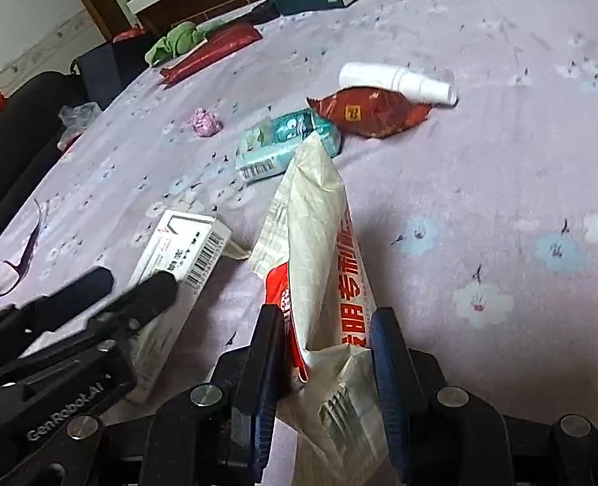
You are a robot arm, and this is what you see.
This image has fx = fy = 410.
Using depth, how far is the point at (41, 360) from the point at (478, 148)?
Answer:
around 24.7 centimetres
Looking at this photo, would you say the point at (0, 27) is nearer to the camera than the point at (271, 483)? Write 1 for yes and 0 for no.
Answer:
0
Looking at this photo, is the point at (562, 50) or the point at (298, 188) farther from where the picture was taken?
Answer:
the point at (562, 50)
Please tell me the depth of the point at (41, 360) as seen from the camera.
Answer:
around 13.5 centimetres
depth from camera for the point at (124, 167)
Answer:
around 43.8 centimetres
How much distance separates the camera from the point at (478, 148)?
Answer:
around 22.3 centimetres
